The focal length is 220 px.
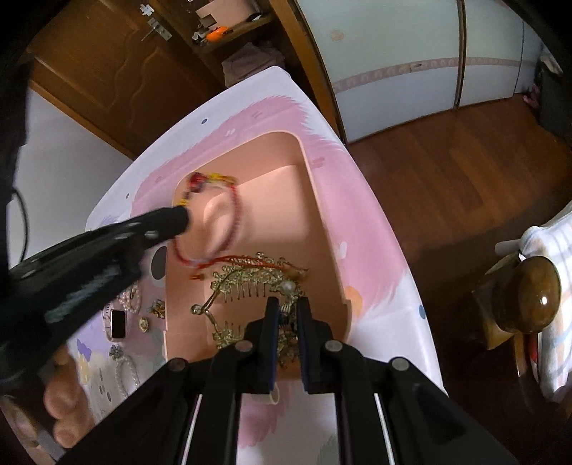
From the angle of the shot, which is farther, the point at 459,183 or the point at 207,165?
the point at 459,183

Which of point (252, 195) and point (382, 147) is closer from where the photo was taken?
point (252, 195)

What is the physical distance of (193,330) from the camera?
158 mm

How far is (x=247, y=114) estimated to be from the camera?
0.26 meters

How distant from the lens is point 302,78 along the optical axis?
0.66 meters

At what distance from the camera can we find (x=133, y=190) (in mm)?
338

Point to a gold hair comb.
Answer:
(246, 277)

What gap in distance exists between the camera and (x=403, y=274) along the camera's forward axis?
13.3cm

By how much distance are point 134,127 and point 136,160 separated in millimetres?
1130

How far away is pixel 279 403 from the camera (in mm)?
135

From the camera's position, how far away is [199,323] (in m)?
0.17

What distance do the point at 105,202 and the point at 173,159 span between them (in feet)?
0.97

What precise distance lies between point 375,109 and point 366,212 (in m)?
0.93

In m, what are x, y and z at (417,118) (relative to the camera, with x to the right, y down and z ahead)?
(0.693, -0.677, 0.863)

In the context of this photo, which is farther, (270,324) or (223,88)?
(223,88)

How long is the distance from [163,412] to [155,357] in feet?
0.67

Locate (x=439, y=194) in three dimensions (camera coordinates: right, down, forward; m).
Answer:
(0.648, -0.220, 0.743)

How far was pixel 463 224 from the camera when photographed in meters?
0.67
